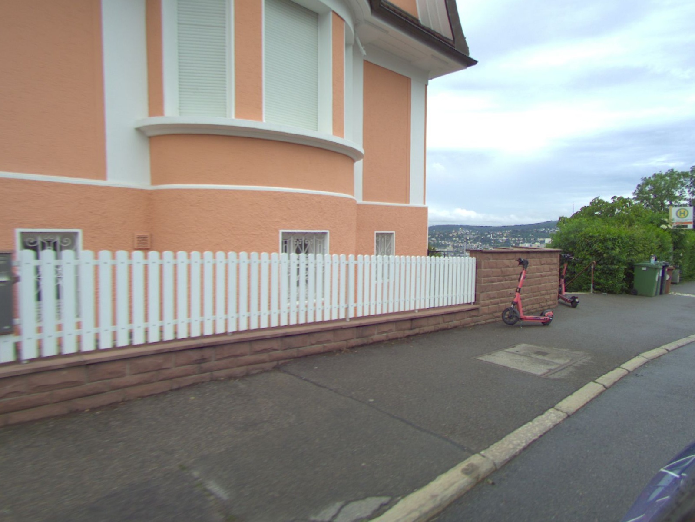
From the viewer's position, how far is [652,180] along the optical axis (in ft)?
237

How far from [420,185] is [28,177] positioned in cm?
746

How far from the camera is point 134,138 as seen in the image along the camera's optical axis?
544 cm

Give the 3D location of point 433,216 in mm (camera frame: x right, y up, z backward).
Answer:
(1936, 964, -9874)

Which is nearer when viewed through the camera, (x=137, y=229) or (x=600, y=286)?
(x=137, y=229)

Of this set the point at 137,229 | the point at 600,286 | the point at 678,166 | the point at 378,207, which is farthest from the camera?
the point at 678,166

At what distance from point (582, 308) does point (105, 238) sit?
33.3 feet

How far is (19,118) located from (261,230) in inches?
116

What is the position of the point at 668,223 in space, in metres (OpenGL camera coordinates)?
(13.60, 1.53, -18.94)

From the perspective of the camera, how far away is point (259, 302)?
465 cm

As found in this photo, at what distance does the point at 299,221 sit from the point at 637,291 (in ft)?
40.8

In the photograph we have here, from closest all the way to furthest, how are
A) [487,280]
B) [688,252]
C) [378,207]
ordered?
[487,280], [378,207], [688,252]

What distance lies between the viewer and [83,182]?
4.97 m

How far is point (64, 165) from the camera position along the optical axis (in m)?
4.89

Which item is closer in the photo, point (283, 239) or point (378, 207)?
point (283, 239)

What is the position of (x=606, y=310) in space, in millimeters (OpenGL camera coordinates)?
(6014, -1113, -10352)

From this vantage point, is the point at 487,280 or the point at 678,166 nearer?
the point at 487,280

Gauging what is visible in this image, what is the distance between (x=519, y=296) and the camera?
826cm

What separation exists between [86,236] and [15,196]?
31.2 inches

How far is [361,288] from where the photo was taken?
5823 mm

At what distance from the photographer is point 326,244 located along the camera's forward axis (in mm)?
6628

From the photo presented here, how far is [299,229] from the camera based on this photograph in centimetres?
614

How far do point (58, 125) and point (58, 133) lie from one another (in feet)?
0.30
